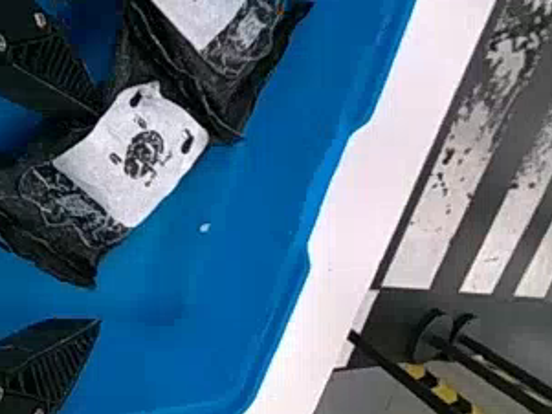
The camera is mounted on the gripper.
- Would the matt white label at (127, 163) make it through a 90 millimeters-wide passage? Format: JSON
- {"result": true}
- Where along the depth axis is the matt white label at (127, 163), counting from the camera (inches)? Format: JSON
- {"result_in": 7.6}
